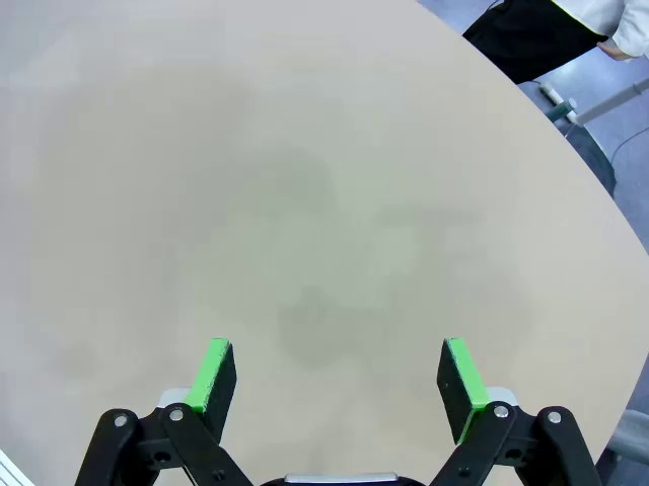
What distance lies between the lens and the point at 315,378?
10.11 inches

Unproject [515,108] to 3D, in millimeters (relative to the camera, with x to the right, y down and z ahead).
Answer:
(193, -147, 322)

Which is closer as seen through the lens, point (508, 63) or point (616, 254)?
point (616, 254)

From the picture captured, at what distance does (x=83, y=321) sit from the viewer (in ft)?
0.76

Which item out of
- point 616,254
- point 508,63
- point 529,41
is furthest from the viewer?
point 508,63

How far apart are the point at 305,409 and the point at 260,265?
0.11 metres

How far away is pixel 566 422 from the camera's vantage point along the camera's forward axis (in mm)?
81

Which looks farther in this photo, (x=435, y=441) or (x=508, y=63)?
(x=508, y=63)

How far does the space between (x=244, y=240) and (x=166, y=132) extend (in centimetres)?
10.7

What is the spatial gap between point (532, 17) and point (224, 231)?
831 millimetres

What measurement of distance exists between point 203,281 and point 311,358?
3.75 inches

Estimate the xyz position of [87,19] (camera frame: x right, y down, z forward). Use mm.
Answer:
(-235, -229, 252)

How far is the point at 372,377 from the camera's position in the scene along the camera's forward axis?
0.26 meters

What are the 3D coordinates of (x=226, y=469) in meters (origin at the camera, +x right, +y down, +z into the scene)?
(-0.023, 0.051, 0.073)

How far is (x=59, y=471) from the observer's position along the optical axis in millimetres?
208

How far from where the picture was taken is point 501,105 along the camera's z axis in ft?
1.04

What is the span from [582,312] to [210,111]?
39.5 cm

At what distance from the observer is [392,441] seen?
26.1 centimetres

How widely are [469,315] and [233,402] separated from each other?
19.6 centimetres

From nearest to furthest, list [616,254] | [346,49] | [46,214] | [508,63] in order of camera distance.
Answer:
1. [46,214]
2. [346,49]
3. [616,254]
4. [508,63]

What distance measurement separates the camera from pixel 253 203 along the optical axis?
263 millimetres

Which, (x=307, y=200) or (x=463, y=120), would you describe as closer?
(x=307, y=200)

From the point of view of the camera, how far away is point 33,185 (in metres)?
0.23
